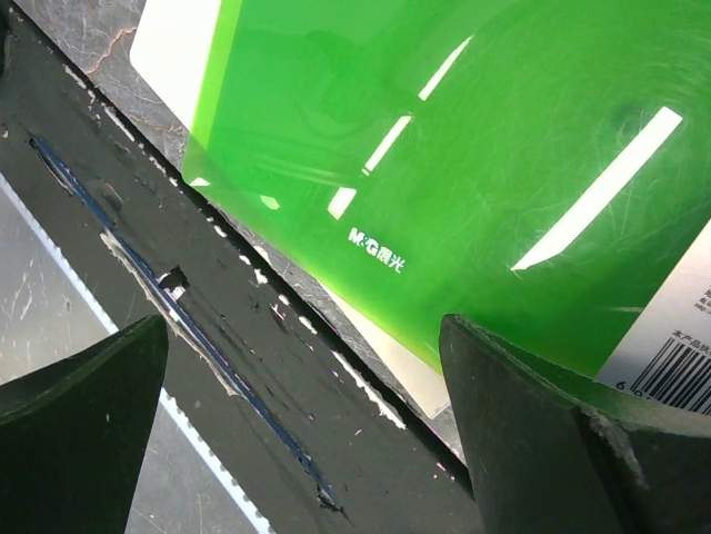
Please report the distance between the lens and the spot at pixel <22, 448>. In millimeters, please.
69 millimeters.
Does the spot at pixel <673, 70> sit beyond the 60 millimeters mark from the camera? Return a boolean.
True
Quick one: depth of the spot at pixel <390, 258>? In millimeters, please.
176 millimeters.
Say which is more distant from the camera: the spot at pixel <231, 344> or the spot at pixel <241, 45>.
The spot at pixel <231, 344>.
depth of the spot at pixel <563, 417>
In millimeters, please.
81 millimeters.
